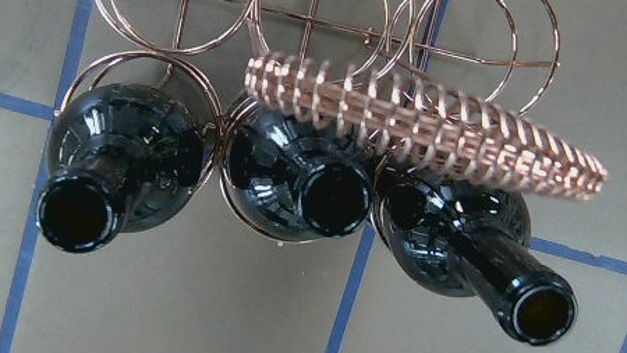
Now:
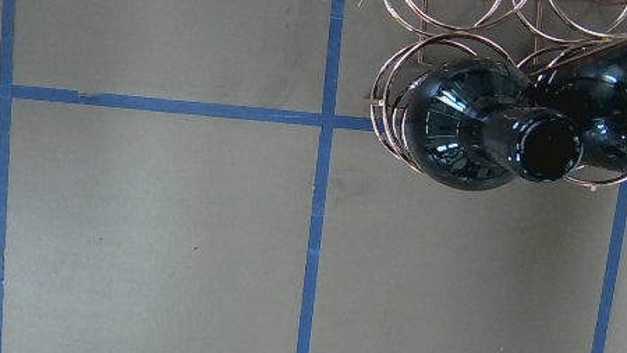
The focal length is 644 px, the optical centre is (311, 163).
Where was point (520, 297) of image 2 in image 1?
[244, 334]
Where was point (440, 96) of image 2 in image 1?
[88, 118]
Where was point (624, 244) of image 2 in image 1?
[358, 296]
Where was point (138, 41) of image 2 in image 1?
out of view
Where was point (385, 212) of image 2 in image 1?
hidden
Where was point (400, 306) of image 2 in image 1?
[115, 325]
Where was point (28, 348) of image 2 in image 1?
out of view
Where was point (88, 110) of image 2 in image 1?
out of view
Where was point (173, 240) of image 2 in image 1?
out of view
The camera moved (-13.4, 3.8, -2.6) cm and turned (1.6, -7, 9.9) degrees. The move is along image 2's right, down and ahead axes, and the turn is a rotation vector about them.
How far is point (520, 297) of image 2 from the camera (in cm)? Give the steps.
In image 1: (244, 334)
Lens distortion: small
Corrected for the turn = (244, 334) rotated by (-1.6, 7, -9.9) degrees = (354, 355)
Shift in x = 354 - 520 = -166 px
Pixels from centre = 354 - 311 = 43 px
Depth = (focal length * move right - pixels from centre * move ahead) / shift = (644 * (-13.4) - 43 * (-2.6)) / (-166) = (-8629.6 - (-111.8)) / (-166) = -8517.8 / (-166) = 51.3 cm
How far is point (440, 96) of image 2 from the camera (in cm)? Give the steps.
In image 1: (88, 118)
Lens distortion: small
Corrected for the turn = (88, 118) rotated by (-1.6, 7, -9.9) degrees = (170, 168)
Shift in x = 170 - 440 = -270 px
Pixels from centre = 170 - 311 = -141 px
Depth = (focal length * move right - pixels from centre * move ahead) / shift = (644 * (-13.4) - (-141) * (-2.6)) / (-270) = (-8629.6 - 366.6) / (-270) = -8996.2 / (-270) = 33.3 cm
